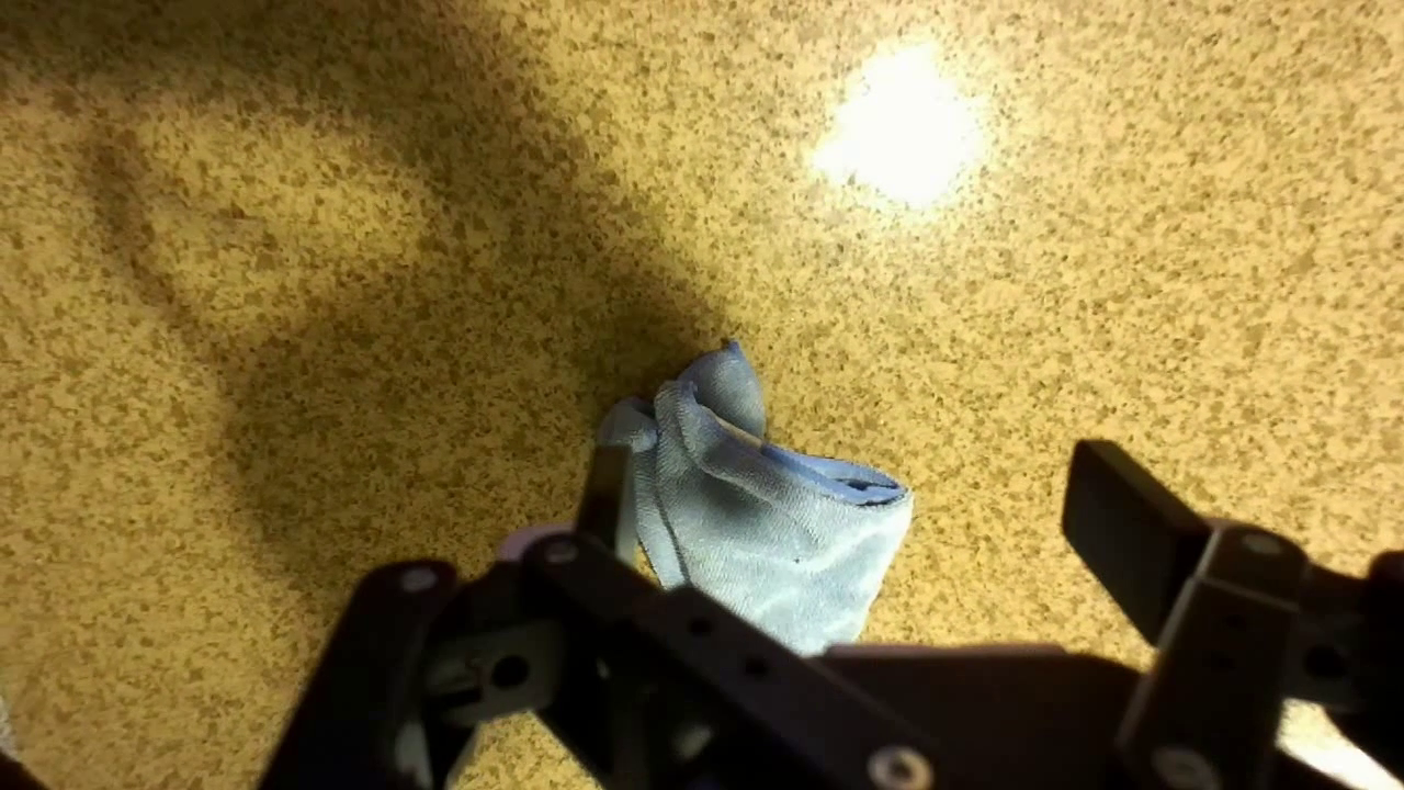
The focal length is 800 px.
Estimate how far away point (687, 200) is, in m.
0.41
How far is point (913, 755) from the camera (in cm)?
7.0
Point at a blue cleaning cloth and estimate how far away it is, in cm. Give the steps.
Pixel: (779, 538)
Endpoints: (623, 403), (868, 613)
Size in the image = √((868 - 623)² + (613 - 403)²) = 323 px
True size ≈ 16.8 cm
Distance = focal length · true size / size in the image = 800 · 16.8 / 323 = 41.6 cm
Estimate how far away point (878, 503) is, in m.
0.39
